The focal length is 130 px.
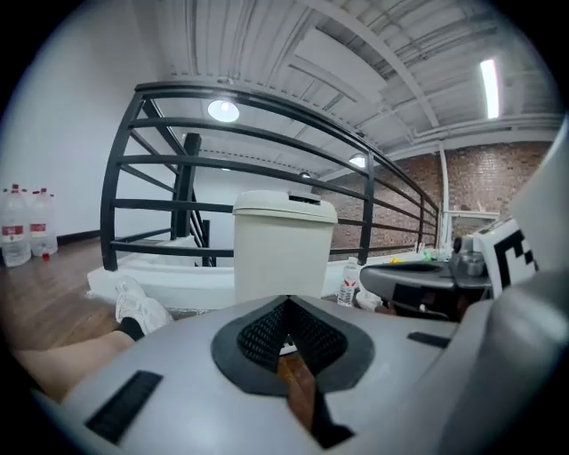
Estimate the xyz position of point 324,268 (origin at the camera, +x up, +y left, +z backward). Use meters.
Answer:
(-0.083, -0.079, -0.264)

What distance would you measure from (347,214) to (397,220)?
4.529 ft

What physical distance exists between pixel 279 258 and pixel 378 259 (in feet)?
3.532

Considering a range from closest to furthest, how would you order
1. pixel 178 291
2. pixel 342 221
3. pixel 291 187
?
pixel 178 291
pixel 342 221
pixel 291 187

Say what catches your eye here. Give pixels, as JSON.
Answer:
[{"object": "brick wall", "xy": [499, 187]}, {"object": "white ceiling", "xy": [293, 54]}]

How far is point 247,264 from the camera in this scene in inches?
8.70

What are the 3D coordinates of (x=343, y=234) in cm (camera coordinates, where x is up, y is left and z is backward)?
(-16.4, -164.2, -363.2)

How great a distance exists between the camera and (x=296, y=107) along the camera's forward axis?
1.792 ft

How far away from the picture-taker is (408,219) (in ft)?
8.408

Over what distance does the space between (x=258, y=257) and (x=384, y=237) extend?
3.806 meters

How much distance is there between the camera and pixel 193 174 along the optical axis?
1301 millimetres

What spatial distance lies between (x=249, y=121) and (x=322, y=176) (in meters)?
3.073

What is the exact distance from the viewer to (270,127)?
9.674ft

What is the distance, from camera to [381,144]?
278.5 cm

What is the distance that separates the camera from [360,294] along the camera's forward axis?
0.545 meters

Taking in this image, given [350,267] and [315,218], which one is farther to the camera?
[350,267]

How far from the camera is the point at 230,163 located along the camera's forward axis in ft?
1.581
